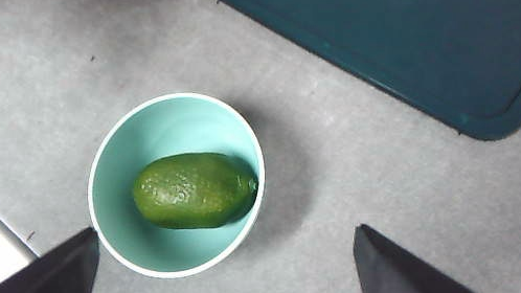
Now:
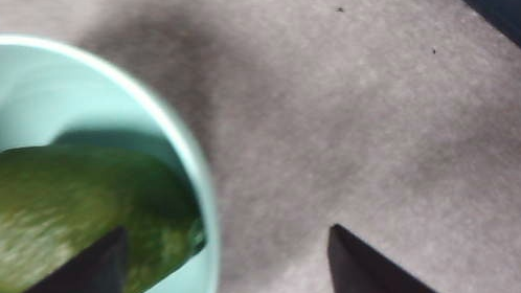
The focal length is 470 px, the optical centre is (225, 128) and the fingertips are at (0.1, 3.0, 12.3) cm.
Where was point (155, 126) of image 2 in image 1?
[230, 150]
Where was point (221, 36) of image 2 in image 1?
[258, 110]
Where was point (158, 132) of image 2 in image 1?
[231, 152]
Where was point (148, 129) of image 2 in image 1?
[225, 152]
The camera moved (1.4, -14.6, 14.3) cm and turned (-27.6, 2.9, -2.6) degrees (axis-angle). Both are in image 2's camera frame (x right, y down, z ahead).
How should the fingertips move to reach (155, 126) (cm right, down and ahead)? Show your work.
Same point in image 1: (230, 150)
Lens distortion: small
Corrected for the turn = (230, 150) rotated by (27.6, -2.9, 2.6) degrees = (210, -91)
Disparity in y = -91 - 126 = -217 px
Pixels from centre = -91 - 128 = -219 px
Depth = (focal length * move down - pixels from centre * move ahead) / disparity = (470 * (-14.6) - (-219) * 14.3) / (-217) = (-6862 - (-3131.7)) / (-217) = -3730.3 / (-217) = 17.2 cm
Right of the camera = (x - centre x) * depth / focal length = (155 - 225) * 17.2 / 470 = -2.6 cm
Down from the camera = (y - centre y) * depth / focal length = (126 - 128) * 17.2 / 470 = -0.1 cm
From the fingertips = (right, down, depth) - fingertips = (-2.6, -0.1, 17.2) - (0.1, 3.0, 12.3) = (-2.7, -3.1, 4.9) cm
Between the fingers? no
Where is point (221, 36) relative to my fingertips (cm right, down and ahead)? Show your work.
Same point in image 1: (258, 110)
Lens distortion: small
Corrected for the turn = (258, 110) rotated by (27.6, -2.9, 2.6) degrees = (243, -139)
Disparity in y = -139 - 36 = -175 px
Pixels from centre = -139 - 128 = -267 px
Depth = (focal length * move down - pixels from centre * move ahead) / disparity = (470 * (-14.6) - (-267) * 14.3) / (-175) = (-6862 - (-3818.1)) / (-175) = -3043.9 / (-175) = 17.4 cm
Right of the camera = (x - centre x) * depth / focal length = (221 - 225) * 17.4 / 470 = -0.1 cm
Down from the camera = (y - centre y) * depth / focal length = (36 - 128) * 17.4 / 470 = -3.4 cm
From the fingertips = (right, down, depth) - fingertips = (-0.1, -3.4, 17.4) - (0.1, 3.0, 12.3) = (-0.2, -6.4, 5.1) cm
Between the fingers? no
